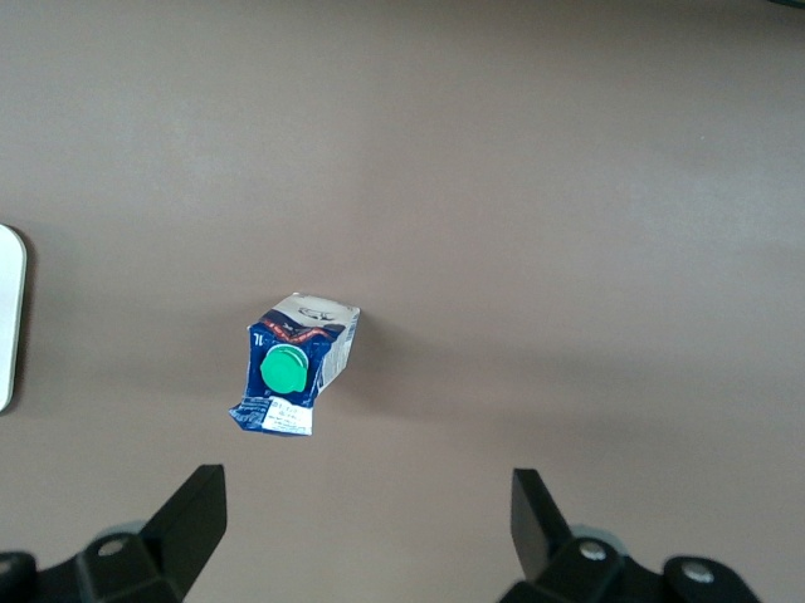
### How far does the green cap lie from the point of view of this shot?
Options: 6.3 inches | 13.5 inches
13.5 inches

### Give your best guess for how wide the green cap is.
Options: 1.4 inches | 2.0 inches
1.4 inches

